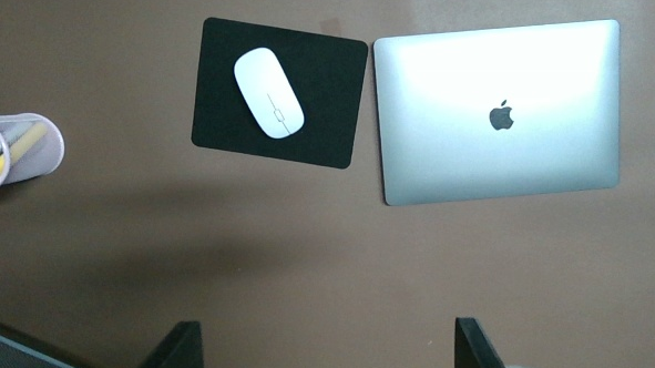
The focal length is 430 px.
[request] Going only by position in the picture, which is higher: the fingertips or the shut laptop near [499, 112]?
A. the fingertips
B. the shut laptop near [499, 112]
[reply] B
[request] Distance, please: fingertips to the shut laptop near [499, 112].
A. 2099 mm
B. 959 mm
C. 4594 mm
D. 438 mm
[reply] D
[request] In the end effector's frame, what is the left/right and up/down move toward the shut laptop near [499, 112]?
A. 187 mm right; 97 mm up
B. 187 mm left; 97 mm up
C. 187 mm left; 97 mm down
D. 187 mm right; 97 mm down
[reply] A
